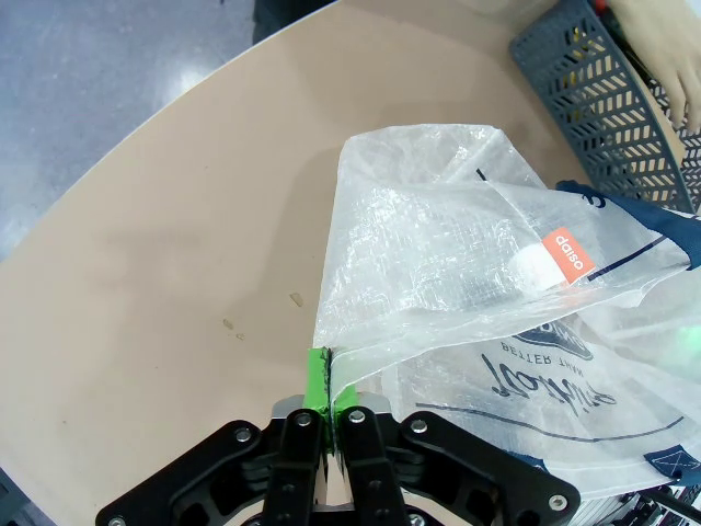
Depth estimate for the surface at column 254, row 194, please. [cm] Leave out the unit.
30.4

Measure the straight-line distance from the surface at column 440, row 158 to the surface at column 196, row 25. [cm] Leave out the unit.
117.2

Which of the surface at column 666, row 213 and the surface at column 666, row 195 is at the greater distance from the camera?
surface at column 666, row 195

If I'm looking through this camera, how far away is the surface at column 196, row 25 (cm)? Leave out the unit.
103.5

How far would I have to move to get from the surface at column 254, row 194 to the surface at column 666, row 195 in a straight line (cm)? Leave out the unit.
37.3

